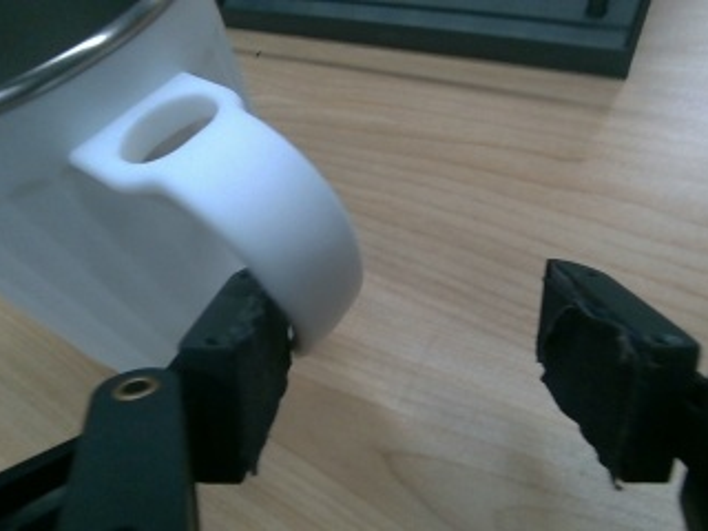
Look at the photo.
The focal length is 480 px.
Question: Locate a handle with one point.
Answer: column 273, row 209

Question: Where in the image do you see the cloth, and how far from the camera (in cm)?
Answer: Cloth not visible.

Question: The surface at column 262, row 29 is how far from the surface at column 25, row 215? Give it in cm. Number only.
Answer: 23.3

